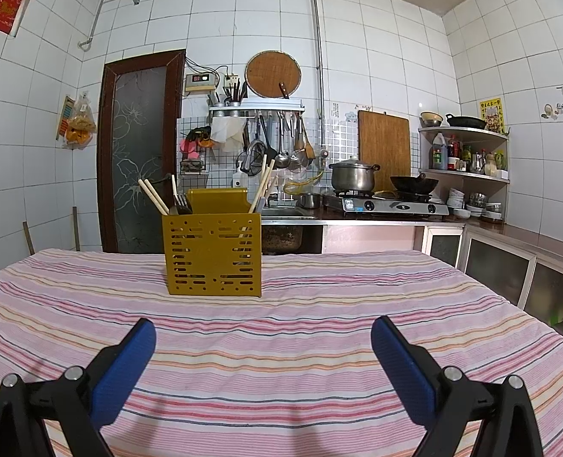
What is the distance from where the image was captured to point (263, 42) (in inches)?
59.58

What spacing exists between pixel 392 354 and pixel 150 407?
19.7 cm

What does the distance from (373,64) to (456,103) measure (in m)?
0.88

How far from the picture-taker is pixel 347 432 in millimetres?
153

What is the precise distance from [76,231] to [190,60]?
150.5 centimetres

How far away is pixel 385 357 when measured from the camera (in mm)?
92

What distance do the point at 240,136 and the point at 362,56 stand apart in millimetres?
1152

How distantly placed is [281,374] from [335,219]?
1044 millimetres

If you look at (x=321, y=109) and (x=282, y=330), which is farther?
(x=321, y=109)

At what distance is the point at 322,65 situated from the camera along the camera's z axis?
1589mm

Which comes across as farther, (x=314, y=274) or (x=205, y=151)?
(x=205, y=151)

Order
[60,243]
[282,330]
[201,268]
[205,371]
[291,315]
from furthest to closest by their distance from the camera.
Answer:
[60,243] → [201,268] → [291,315] → [282,330] → [205,371]

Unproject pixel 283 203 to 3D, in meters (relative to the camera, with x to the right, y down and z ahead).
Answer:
(0.015, -0.155, 1.643)

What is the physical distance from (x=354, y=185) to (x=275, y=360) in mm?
1230

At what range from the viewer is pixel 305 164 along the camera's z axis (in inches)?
65.43

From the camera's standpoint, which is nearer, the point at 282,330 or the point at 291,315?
the point at 282,330

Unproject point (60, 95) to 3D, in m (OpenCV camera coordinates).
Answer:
(-1.524, -0.980, 1.176)

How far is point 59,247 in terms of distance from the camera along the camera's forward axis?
52.36 inches

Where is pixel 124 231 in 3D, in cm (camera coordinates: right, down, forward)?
(-112.7, 1.4, 165.8)

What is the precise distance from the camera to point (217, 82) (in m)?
1.51

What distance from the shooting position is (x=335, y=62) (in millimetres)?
1601

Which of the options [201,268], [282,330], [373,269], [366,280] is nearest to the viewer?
[282,330]

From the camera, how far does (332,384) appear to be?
0.690ft
